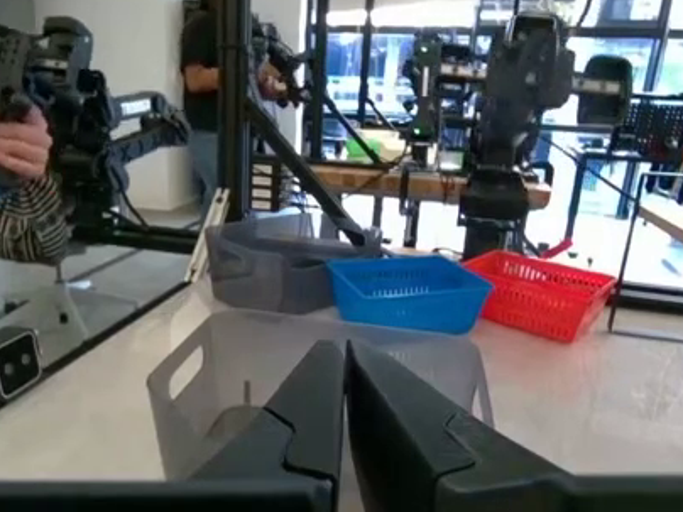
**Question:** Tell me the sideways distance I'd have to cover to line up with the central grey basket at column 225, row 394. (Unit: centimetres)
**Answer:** left: 7.6

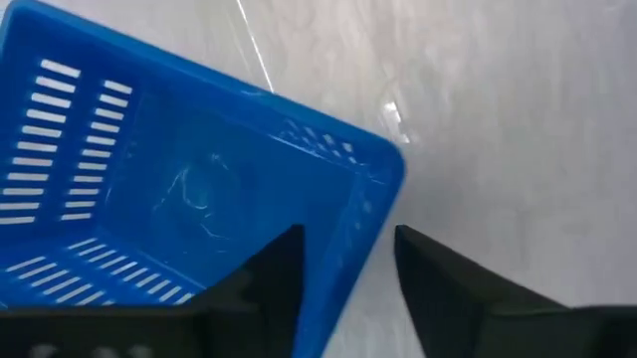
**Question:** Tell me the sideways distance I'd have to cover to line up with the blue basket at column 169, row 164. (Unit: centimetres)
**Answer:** left: 9.3

